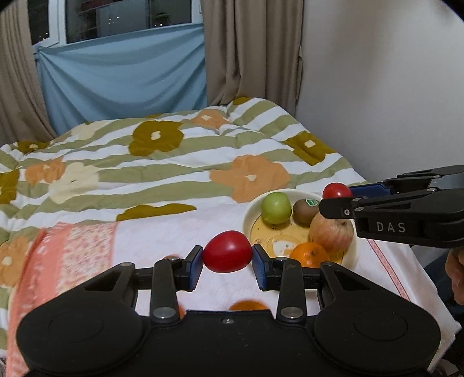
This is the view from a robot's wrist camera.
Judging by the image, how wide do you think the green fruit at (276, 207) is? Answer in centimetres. 5.0 centimetres
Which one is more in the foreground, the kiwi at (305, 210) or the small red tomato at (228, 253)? the small red tomato
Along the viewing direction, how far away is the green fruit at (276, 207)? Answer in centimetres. 33.9 centimetres
